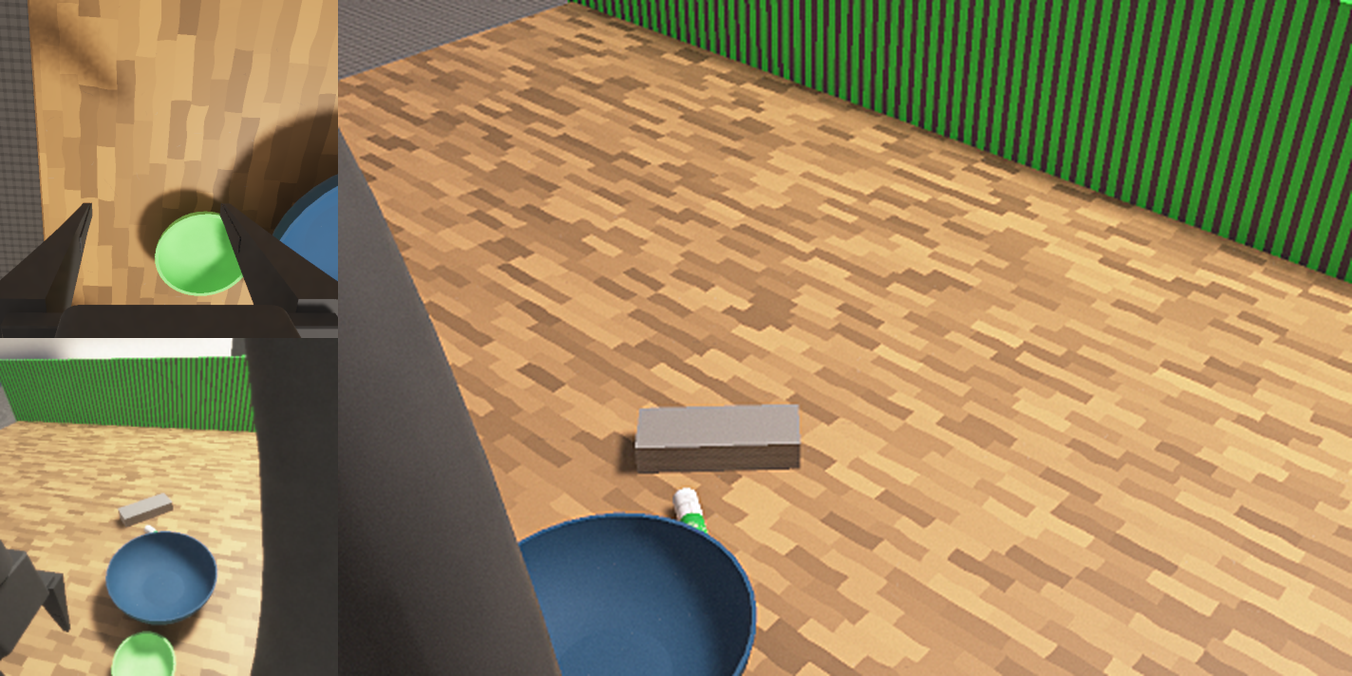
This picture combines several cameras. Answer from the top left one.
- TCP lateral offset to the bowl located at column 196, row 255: 4.6cm to the right
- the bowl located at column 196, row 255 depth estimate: 31.5cm
